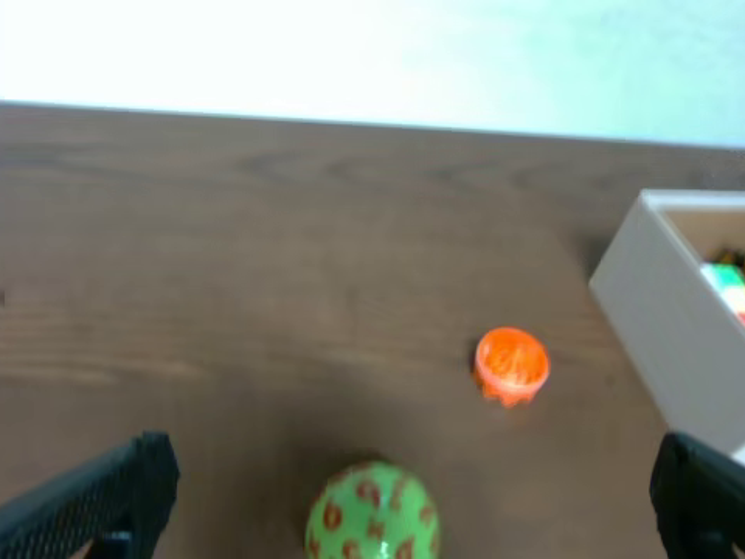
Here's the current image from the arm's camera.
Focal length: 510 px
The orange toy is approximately 52 millimetres in width.
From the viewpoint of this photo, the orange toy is 358 millimetres away.
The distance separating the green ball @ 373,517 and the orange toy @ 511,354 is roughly 169 millimetres.
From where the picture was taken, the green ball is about 226 millimetres away.
